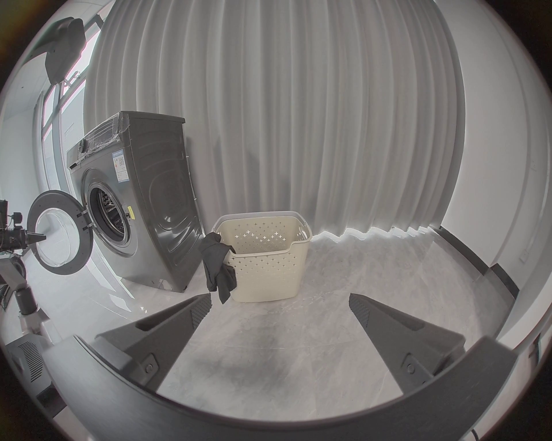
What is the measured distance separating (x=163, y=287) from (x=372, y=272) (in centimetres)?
120.5

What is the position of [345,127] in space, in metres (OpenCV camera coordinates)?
(0.425, -0.572, 0.779)

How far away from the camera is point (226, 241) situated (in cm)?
71.0

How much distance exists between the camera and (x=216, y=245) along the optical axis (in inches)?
18.28

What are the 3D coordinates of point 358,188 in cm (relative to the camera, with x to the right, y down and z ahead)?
(57.6, -22.1, 96.6)

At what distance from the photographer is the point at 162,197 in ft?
1.76

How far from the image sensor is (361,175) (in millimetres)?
923

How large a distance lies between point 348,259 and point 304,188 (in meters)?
0.55

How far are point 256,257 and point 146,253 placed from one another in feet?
1.64

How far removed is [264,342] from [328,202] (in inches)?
35.41

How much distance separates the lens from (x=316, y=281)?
2.496 feet

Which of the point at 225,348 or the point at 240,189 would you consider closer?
the point at 225,348

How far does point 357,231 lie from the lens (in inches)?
46.43

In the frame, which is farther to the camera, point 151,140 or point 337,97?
point 337,97

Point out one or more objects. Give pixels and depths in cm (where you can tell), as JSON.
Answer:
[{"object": "grey washing machine", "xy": [155, 190], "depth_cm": 49.0}, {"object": "black garment", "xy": [218, 267], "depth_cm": 43.8}, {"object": "cream laundry basket", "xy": [271, 276], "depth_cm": 57.4}, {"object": "dark skirting", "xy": [505, 281]}]

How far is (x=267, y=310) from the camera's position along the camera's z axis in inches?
24.21

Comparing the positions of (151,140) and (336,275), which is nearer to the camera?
(151,140)

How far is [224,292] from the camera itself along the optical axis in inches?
18.70
